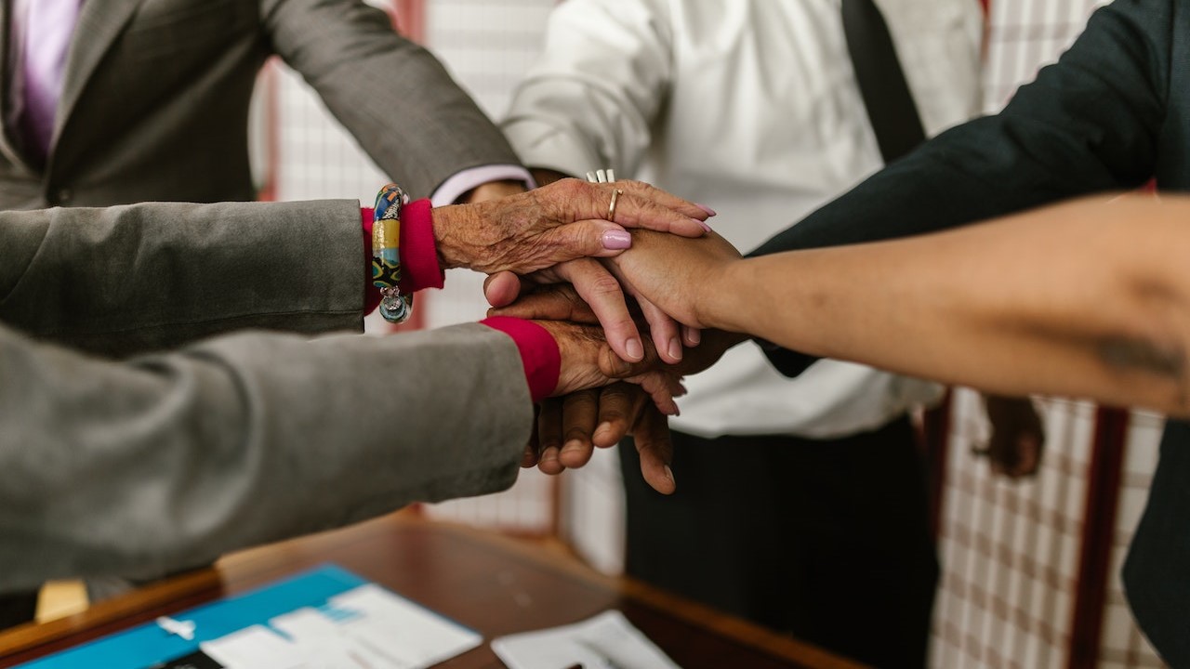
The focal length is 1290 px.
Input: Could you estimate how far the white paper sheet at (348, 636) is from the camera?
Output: 1014 millimeters
